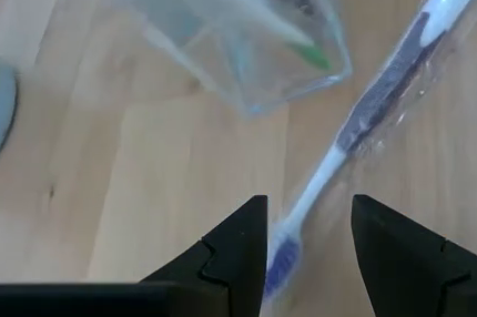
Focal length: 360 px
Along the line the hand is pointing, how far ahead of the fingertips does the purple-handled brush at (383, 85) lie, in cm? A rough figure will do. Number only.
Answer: 5
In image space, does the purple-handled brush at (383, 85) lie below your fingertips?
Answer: no
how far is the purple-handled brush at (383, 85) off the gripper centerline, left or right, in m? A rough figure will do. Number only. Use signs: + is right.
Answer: 0.03
